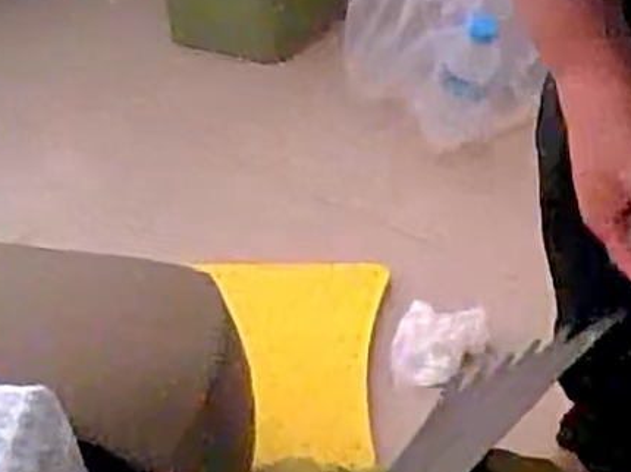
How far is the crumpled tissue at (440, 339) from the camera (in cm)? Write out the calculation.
Edge pixels: (390, 342), (488, 342)
Physical size ≈ 9.4 cm
Apparent size = 488 - 390 = 98 px
Focal length ≈ 1000 px
Depth = focal length * physical size / apparent size = 1000 * 9.4 / 98 = 95.9 cm
